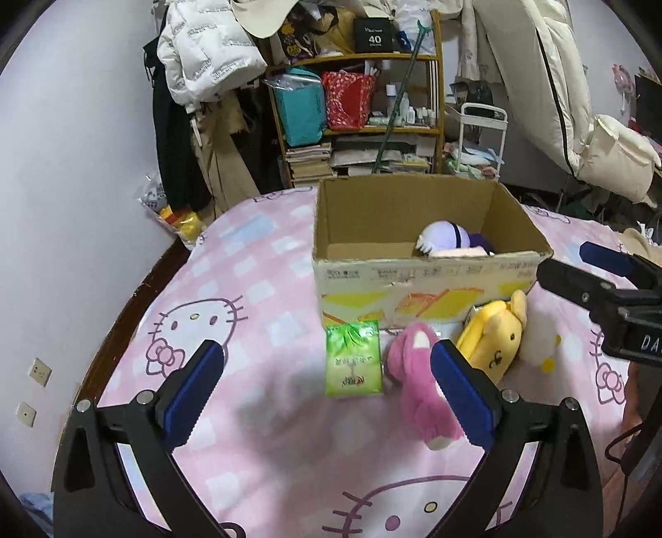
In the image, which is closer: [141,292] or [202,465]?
[202,465]

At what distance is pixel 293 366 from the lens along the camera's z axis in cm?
25.2

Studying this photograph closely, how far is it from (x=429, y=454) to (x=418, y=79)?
4.360 feet

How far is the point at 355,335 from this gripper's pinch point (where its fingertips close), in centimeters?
11.5

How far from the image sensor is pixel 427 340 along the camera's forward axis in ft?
0.623

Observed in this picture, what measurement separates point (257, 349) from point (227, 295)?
108 mm

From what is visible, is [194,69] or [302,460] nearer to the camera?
[302,460]

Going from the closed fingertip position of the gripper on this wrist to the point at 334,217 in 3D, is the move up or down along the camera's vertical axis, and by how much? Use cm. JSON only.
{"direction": "up", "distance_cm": 10.4}

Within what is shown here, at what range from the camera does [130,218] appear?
84.8 cm

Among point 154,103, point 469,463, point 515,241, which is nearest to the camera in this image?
point 469,463

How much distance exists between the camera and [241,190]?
3.460 feet

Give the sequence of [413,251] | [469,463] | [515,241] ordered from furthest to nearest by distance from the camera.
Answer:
[413,251], [515,241], [469,463]

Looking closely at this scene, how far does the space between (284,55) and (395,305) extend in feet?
3.346

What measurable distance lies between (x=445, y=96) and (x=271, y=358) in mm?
1220

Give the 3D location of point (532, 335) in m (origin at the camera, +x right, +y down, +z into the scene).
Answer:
(0.211, 0.067, 0.193)

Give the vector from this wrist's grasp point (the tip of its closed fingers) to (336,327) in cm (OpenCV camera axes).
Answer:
(1.0, 2.3, 11.9)

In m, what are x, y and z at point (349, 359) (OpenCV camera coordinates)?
(0.021, 0.083, 0.226)

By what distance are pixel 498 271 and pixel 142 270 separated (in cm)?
128.4

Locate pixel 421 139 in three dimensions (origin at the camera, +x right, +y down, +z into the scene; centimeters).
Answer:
(41.3, -57.3, 96.7)

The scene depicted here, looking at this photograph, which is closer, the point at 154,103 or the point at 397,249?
the point at 397,249

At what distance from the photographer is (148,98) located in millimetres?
739

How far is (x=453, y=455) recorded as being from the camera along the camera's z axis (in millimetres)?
165

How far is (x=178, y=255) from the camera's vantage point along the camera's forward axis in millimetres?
1165

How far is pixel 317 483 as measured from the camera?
165 millimetres

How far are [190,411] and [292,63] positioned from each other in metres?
1.090

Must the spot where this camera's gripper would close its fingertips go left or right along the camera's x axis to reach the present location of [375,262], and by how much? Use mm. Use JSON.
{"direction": "right", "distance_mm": 36}

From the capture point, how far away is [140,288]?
95.8cm
